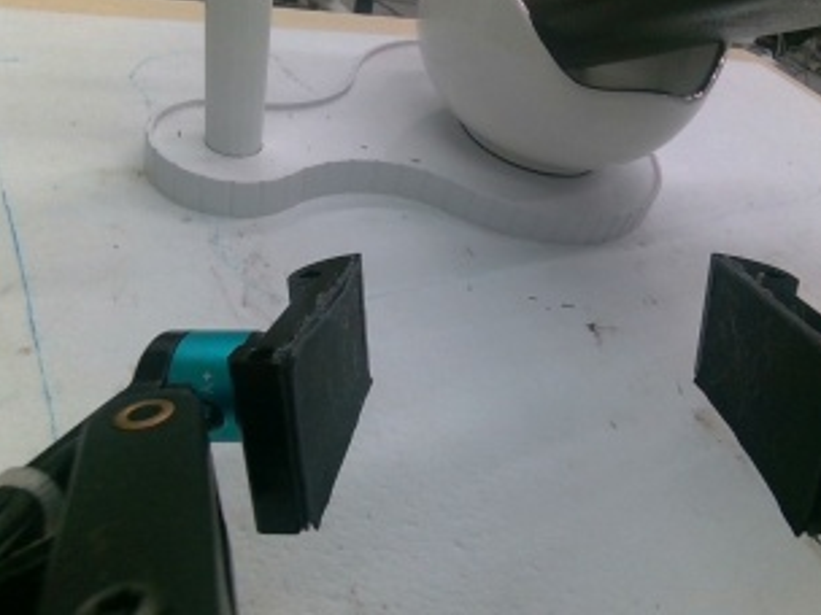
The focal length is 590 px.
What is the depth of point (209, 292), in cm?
18.4
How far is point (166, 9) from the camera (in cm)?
30.5
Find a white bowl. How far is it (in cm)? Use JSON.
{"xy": [546, 95], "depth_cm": 22.5}
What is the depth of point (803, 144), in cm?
48.1
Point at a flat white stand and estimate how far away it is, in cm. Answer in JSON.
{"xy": [382, 168], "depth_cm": 24.3}
